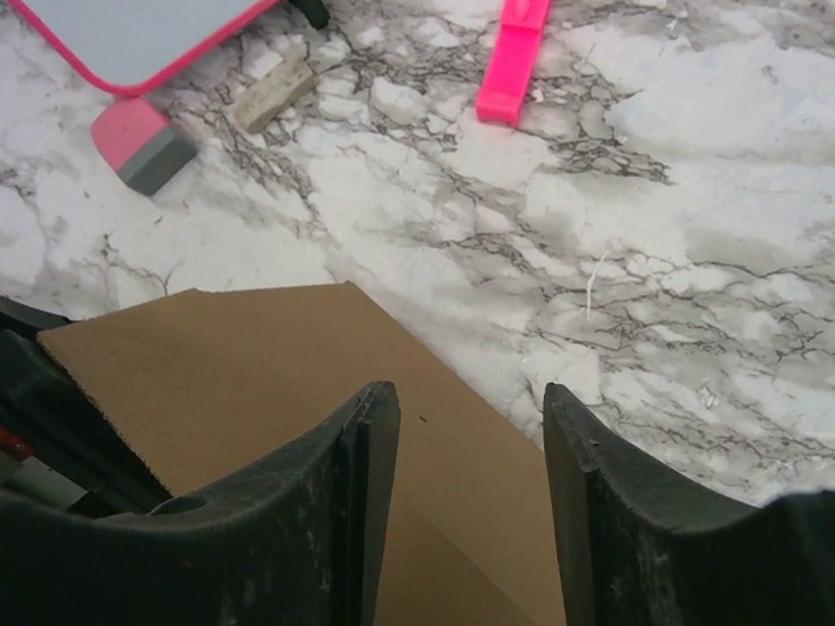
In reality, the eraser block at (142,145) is 6 cm wide.
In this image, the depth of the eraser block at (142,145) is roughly 33 cm.
